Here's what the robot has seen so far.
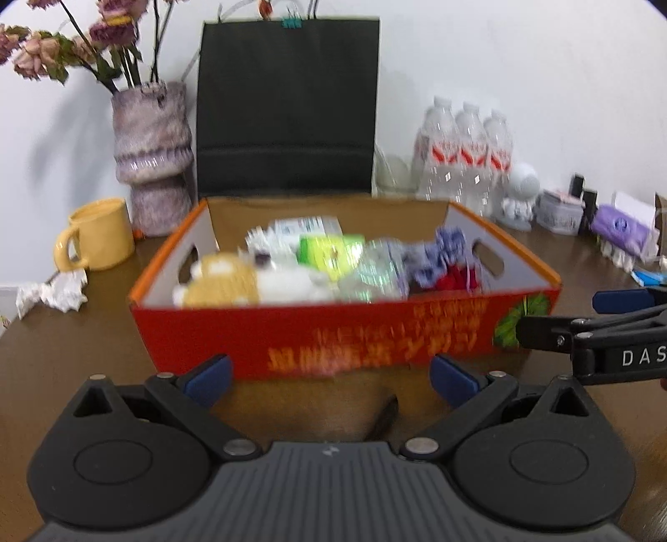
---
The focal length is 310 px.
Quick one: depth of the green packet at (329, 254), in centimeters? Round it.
31
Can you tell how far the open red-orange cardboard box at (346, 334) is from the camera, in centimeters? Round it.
19
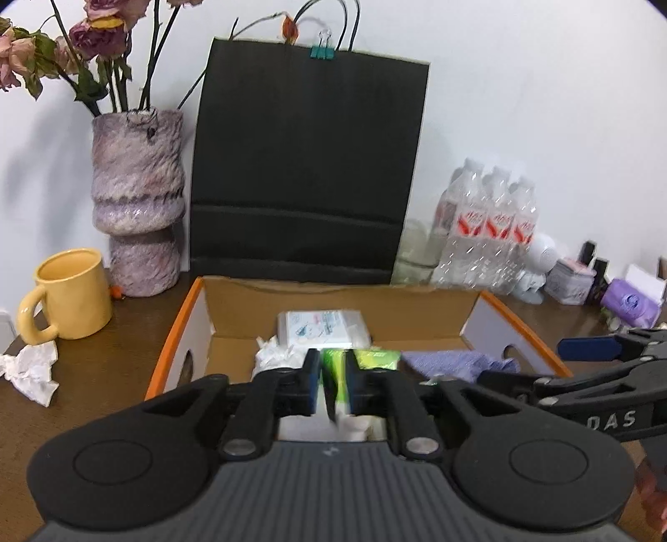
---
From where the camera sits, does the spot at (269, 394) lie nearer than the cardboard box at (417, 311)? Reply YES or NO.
YES
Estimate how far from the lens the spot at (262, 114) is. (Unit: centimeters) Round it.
30
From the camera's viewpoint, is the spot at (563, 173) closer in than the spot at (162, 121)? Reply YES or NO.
NO
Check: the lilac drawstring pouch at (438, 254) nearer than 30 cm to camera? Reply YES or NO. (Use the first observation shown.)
YES
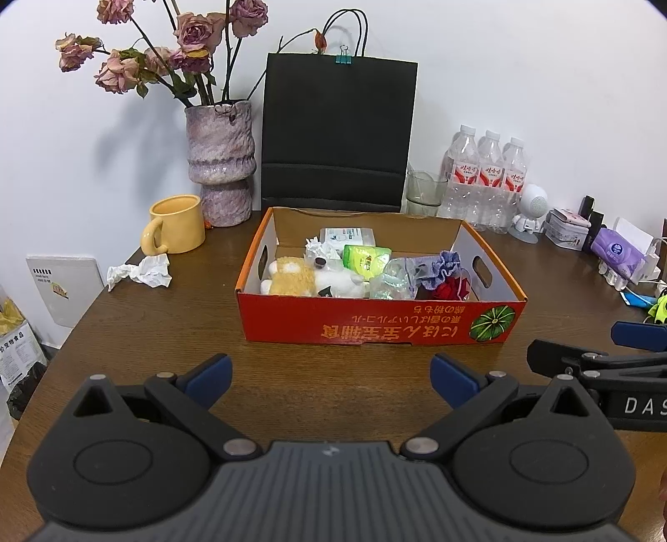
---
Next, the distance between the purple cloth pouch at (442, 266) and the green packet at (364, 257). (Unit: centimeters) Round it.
11
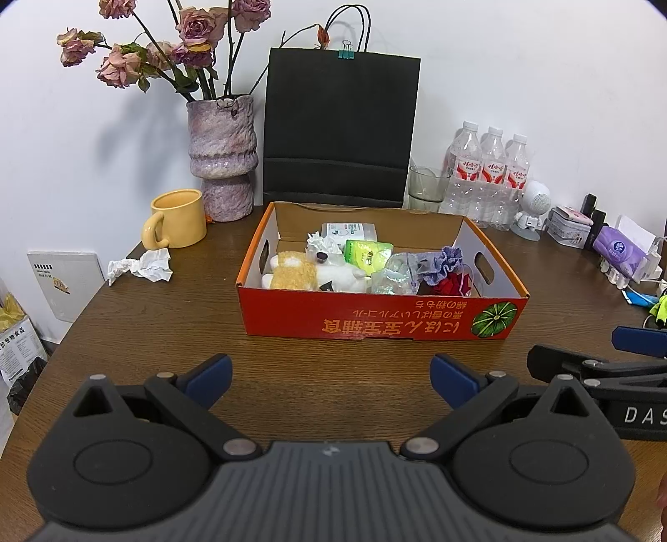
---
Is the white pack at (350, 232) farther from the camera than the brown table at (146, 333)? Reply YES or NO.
YES
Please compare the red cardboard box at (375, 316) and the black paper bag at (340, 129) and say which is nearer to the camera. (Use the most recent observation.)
red cardboard box
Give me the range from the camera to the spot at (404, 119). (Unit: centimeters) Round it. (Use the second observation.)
31
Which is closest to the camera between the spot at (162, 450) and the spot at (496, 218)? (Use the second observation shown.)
spot at (162, 450)
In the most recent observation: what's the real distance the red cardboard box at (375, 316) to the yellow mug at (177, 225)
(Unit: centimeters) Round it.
36
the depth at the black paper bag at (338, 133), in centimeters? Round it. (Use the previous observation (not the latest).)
48
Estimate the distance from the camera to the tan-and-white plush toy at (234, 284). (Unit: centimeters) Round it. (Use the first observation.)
22
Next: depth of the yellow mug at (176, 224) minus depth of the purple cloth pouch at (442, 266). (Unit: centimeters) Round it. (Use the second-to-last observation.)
9
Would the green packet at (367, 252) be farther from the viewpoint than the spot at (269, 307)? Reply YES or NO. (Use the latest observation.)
YES
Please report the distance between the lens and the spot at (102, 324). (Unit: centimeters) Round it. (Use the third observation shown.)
34
